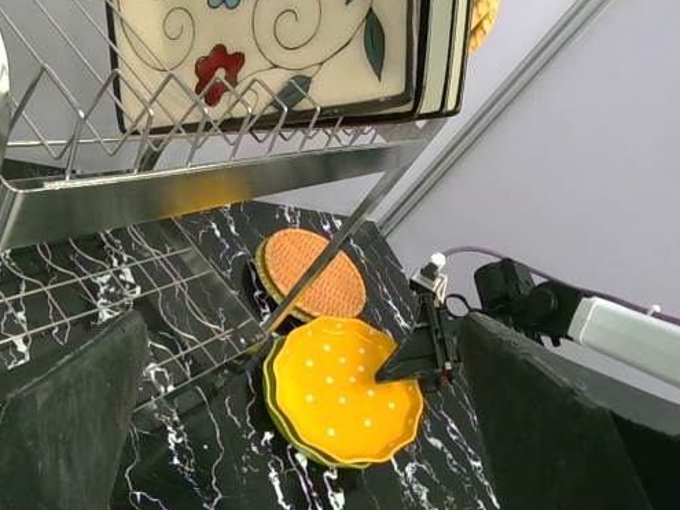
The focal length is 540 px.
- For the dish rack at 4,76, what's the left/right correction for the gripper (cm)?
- Left by 9.0 centimeters
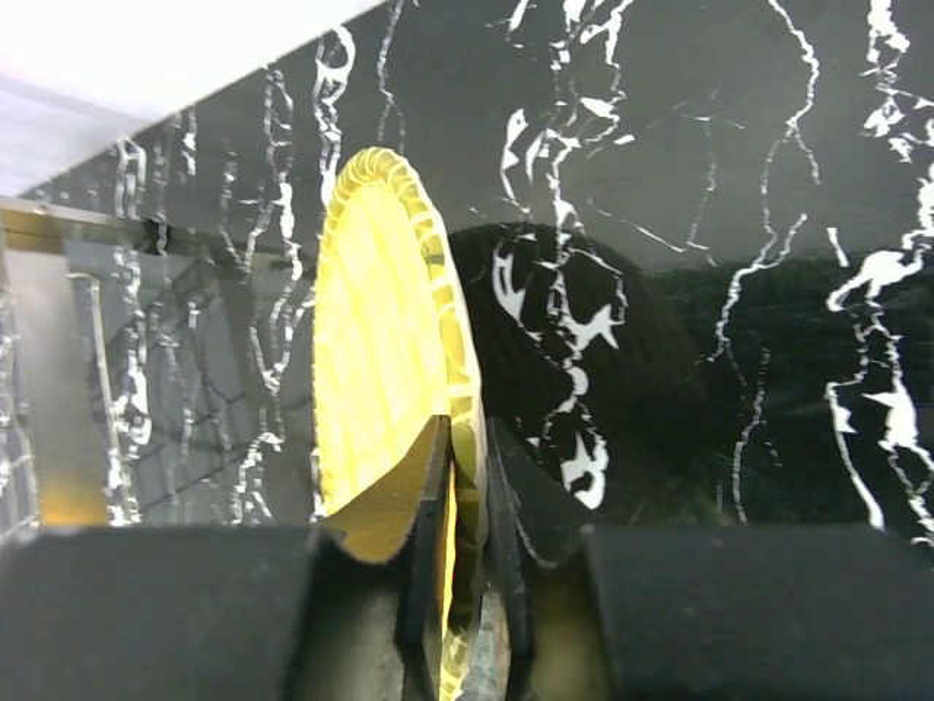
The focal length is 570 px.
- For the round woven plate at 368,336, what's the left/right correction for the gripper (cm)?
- Left by 3.8 centimeters
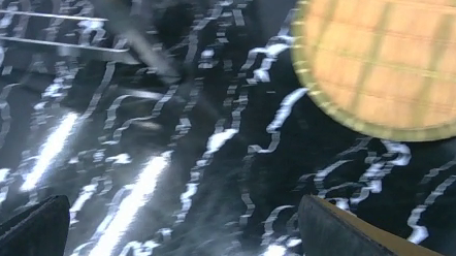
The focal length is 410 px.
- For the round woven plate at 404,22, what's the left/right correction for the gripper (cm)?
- Right by 18.0 centimeters
